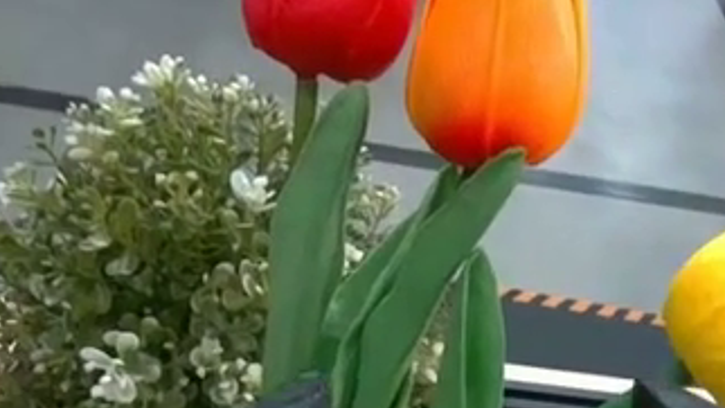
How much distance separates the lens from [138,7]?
2.314 metres

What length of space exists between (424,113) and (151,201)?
0.115 meters

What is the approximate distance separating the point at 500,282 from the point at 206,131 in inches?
57.90

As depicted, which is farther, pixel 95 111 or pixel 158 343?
pixel 95 111

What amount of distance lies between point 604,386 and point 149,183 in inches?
12.19

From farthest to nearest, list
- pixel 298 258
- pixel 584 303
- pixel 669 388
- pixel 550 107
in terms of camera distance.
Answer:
pixel 584 303 → pixel 298 258 → pixel 550 107 → pixel 669 388

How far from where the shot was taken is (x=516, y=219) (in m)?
1.807

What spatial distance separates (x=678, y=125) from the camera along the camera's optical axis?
7.215 ft

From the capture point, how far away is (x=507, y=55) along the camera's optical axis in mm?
123

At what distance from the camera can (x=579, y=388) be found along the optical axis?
41.3 centimetres

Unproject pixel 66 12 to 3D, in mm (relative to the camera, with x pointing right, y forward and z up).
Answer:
(-844, 2247, 543)

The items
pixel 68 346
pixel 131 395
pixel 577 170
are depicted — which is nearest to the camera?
pixel 131 395

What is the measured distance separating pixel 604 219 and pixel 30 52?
1591mm

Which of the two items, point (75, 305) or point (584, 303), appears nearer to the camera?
point (75, 305)

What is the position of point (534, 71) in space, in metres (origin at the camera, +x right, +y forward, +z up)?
(0.029, 0.123, 0.022)

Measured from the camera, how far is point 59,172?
0.749ft

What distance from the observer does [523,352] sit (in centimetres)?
147.9

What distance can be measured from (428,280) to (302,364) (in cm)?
3.9

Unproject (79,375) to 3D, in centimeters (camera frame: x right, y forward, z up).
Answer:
(-8.3, 21.8, -5.1)

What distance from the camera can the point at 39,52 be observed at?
2095 mm

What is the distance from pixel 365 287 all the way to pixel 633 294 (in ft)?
5.410

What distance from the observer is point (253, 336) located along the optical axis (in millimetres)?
205

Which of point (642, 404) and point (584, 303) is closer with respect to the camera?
point (642, 404)
